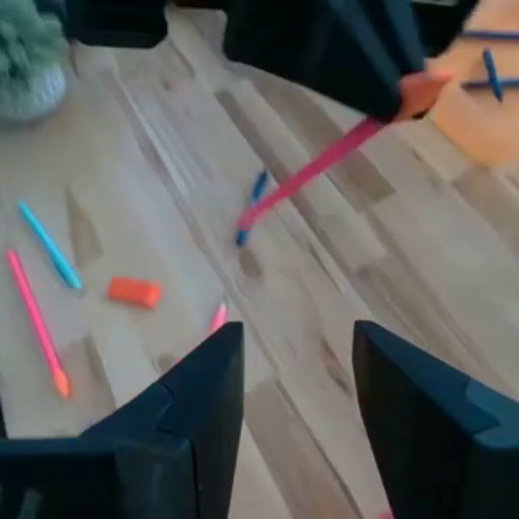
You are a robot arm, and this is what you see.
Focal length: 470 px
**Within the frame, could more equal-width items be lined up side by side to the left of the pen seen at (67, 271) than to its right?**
No.

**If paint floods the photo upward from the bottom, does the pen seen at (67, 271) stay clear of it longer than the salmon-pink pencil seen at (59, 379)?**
Yes.

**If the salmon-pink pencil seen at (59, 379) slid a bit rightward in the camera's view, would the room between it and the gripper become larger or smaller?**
Smaller.

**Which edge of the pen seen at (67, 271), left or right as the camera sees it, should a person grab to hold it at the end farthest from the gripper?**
Left.

